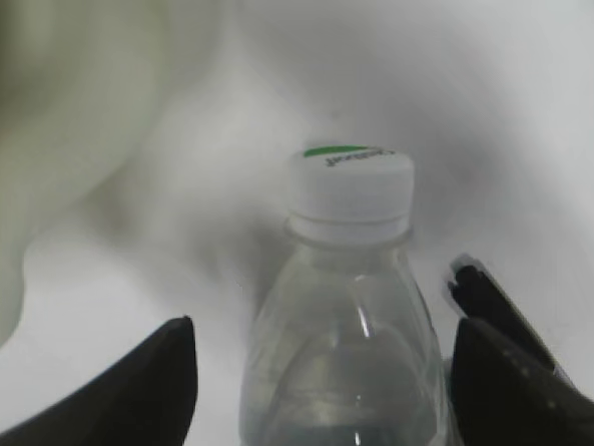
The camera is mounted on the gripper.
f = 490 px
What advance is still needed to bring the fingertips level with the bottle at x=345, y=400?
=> The axial distance from the jaws to the bottle at x=345, y=400 is 0.040 m.
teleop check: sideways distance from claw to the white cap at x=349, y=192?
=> The TCP must translate sideways to align with the white cap at x=349, y=192, by 0.008 m to the right.
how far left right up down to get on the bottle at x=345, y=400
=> Depth aside, aligning with the bottle at x=345, y=400 needs a move of 0.008 m to the right and 0.044 m down.
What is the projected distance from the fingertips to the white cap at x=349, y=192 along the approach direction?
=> Ignoring sideways offset, the white cap at x=349, y=192 is ahead of the fingertips along the gripper's axis by 0.046 m.
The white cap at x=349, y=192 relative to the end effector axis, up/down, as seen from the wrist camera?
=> Looking through the wrist camera, the vertical separation between the gripper's forward line and the white cap at x=349, y=192 is 0.030 m up.
